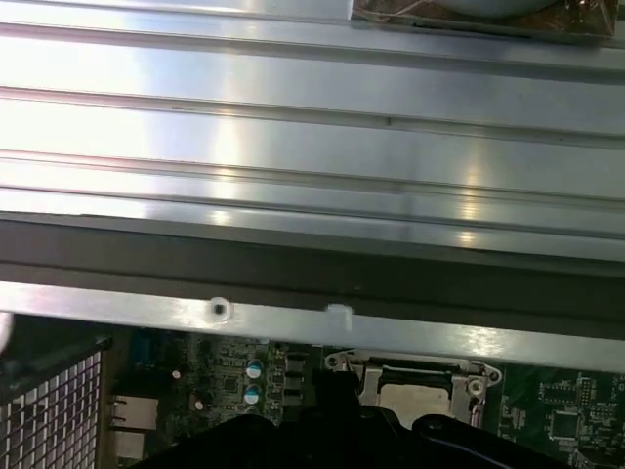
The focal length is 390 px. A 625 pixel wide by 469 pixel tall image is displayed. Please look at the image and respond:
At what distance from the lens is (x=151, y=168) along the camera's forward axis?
0.790ft

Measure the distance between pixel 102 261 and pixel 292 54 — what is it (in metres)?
0.206

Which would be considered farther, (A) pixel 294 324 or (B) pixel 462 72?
(B) pixel 462 72

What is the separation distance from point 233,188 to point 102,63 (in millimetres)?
110

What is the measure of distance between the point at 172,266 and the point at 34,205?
22.2 cm

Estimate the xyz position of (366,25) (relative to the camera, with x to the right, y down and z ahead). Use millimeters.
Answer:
(34, -135, 242)

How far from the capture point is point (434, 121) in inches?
9.67

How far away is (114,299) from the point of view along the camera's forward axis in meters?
0.076

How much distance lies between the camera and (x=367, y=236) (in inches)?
9.79

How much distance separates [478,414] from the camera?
22.2 centimetres

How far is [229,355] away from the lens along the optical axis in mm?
229

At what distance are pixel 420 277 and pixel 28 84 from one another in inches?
10.80

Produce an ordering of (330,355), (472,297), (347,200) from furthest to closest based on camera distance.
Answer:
(347,200) > (330,355) > (472,297)

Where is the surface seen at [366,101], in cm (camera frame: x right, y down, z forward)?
(3.4, -8.7, 24.3)

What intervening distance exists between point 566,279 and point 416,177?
18.1 cm

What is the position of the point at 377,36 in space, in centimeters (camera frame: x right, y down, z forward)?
(4.1, -12.8, 24.2)

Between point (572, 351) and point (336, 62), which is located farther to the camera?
point (336, 62)

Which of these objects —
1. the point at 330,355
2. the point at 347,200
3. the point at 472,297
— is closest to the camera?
the point at 472,297

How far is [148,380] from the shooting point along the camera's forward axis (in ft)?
0.707

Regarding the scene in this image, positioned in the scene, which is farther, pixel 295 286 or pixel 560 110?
pixel 560 110

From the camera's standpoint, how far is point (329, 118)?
0.245 meters

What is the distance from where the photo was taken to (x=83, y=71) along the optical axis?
0.235 m

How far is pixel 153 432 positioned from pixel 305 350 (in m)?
0.097
